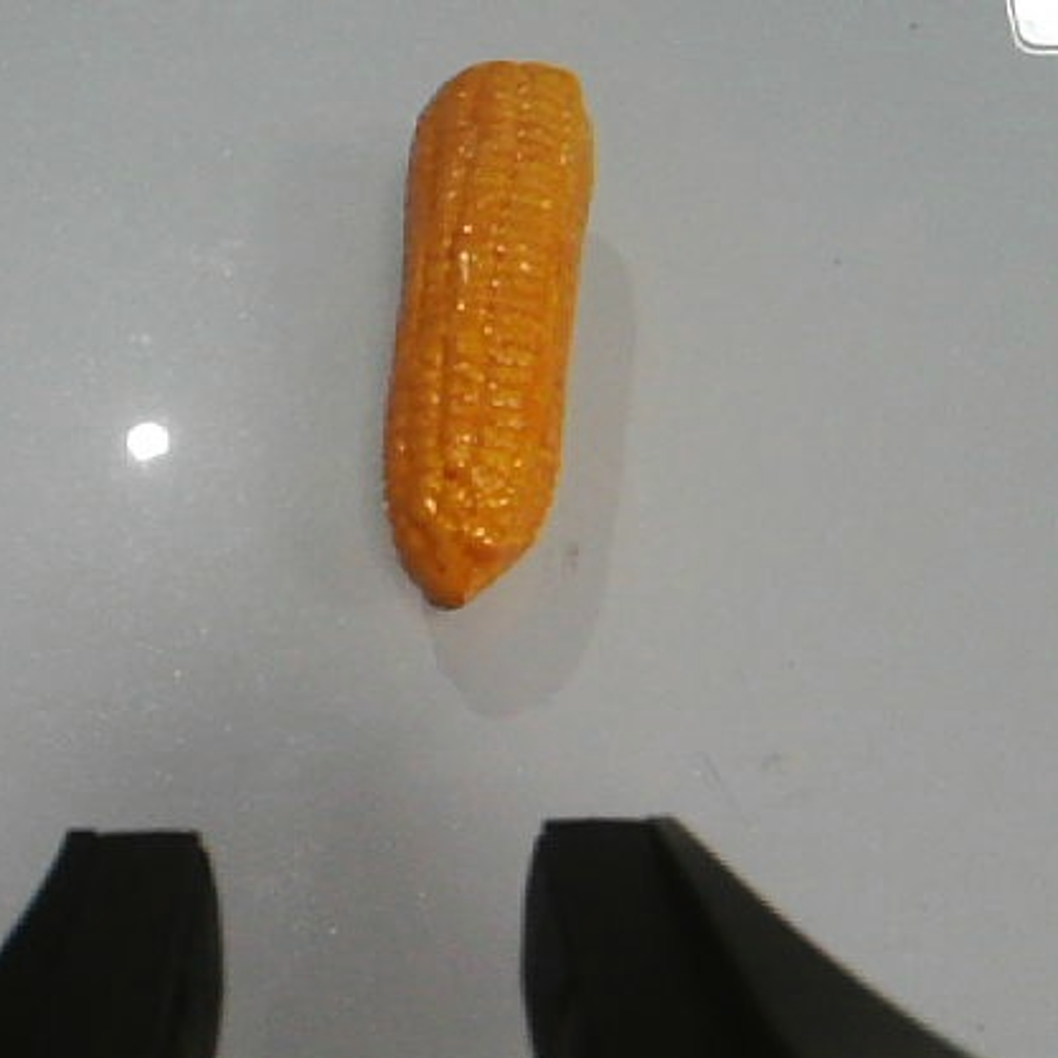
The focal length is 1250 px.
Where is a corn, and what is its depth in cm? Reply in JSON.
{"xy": [498, 183], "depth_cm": 27.9}
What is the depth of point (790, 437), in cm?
29.7
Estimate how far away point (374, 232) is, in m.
0.331
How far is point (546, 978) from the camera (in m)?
0.101
